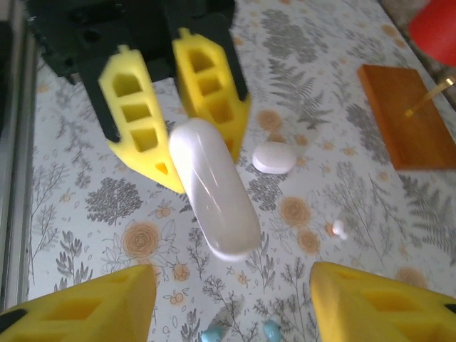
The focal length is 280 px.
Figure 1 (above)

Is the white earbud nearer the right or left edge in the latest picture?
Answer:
right
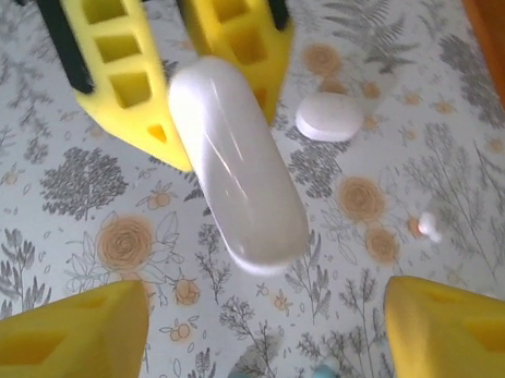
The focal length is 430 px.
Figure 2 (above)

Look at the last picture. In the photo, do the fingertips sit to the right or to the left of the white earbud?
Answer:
left
